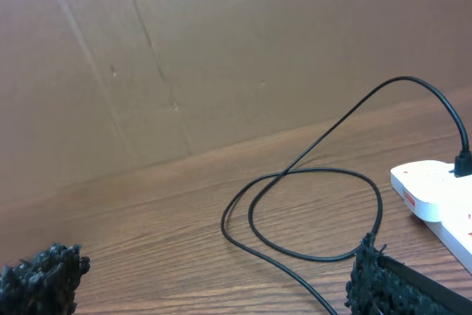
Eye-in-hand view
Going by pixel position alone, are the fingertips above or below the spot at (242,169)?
In the photo, the fingertips are below the spot at (242,169).
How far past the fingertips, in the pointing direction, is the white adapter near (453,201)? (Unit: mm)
149 mm or so.
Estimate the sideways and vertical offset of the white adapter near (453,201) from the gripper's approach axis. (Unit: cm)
Move 21.6 cm to the right and 7.5 cm down.
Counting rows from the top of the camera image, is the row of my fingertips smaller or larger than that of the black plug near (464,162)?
The row number is larger for the fingertips.
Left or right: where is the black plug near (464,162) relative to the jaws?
Right!
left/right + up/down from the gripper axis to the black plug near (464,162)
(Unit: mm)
The in-plane displacement from the gripper axis to the black plug near (464,162) amounts to 225 mm to the right and 41 mm down.
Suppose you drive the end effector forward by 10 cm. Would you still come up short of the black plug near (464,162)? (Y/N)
Y.
